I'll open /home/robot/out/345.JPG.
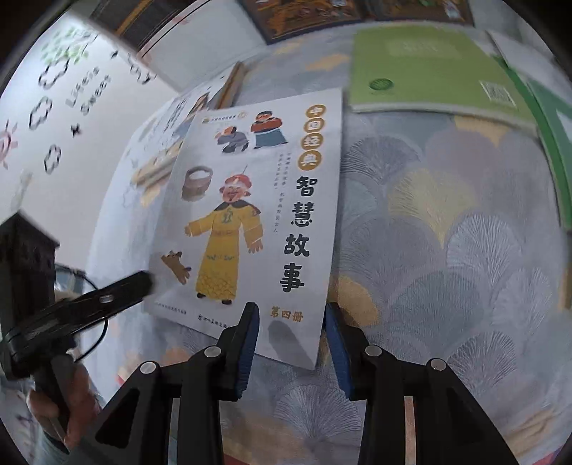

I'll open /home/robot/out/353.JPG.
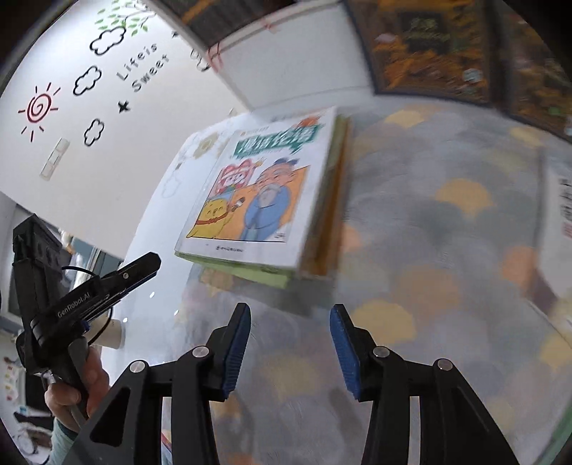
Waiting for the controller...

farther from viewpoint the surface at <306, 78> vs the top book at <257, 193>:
the surface at <306, 78>
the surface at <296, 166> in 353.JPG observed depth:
21.7 cm
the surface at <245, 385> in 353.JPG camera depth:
18.5 cm
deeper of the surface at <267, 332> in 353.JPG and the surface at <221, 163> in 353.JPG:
the surface at <221, 163> in 353.JPG
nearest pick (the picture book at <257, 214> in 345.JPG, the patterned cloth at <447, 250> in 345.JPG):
the patterned cloth
